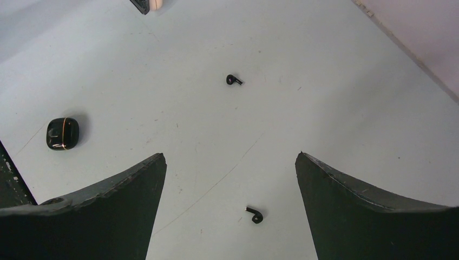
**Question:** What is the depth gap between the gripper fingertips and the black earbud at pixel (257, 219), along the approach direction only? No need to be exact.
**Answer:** 4 cm

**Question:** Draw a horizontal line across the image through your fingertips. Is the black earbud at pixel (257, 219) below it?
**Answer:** yes

